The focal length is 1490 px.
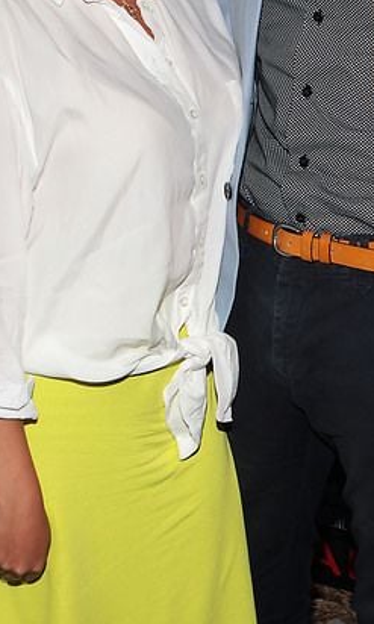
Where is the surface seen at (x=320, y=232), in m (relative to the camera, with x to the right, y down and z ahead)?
(0.23, -0.14, 2.53)

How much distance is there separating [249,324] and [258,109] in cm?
39

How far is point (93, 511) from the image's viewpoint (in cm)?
249

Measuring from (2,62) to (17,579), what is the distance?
0.85 m

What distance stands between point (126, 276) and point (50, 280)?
4.9 inches

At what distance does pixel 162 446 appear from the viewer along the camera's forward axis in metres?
2.57

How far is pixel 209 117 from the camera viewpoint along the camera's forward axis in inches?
98.0

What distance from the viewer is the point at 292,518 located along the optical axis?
293 cm

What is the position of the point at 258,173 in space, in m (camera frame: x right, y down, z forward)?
(0.13, -0.25, 2.66)

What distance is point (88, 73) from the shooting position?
2.26 m

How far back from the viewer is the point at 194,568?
8.82 ft

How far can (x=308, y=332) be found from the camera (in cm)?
259

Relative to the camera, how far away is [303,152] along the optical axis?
8.34 feet

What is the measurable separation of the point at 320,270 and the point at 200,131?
0.32 m

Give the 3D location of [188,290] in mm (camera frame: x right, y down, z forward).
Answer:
(3, -38, 2546)

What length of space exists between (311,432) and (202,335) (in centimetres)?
39

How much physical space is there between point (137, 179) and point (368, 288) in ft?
1.52

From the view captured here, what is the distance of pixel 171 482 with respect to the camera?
2.60 m
